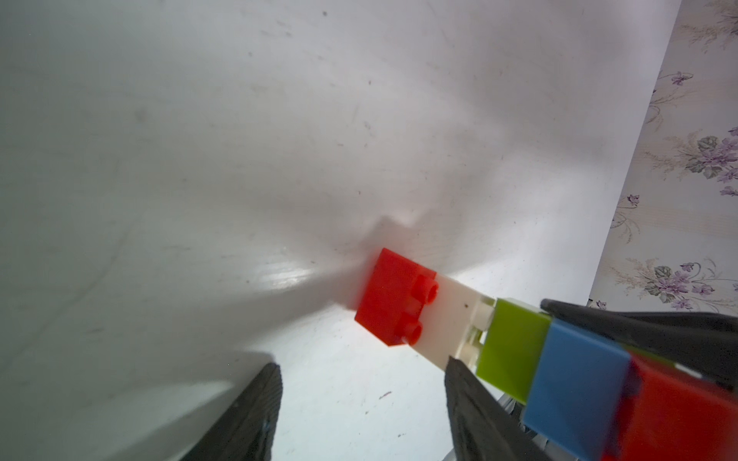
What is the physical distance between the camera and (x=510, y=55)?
0.13 m

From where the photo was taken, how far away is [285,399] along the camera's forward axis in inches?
3.90

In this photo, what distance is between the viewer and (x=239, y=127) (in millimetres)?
66

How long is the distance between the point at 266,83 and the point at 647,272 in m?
0.77

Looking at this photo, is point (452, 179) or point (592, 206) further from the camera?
point (592, 206)

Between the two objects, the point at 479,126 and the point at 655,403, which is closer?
the point at 655,403

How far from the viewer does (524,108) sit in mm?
156

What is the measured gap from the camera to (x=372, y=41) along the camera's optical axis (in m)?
0.08

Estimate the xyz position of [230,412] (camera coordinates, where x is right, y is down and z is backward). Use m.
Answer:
(-0.036, 0.047, -0.069)

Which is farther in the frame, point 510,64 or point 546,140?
point 546,140

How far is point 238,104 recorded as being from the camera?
6.5 cm

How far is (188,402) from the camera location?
3.01 inches

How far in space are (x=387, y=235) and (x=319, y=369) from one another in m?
0.06

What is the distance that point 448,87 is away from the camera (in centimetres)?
11.0

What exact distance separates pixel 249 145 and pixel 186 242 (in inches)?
1.12

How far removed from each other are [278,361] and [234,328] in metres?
0.02

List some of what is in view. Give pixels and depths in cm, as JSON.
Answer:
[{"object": "blue bar", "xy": [574, 383], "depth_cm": 7.9}]

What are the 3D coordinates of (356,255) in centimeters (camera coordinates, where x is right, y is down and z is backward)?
(-0.3, 1.1, -10.2)
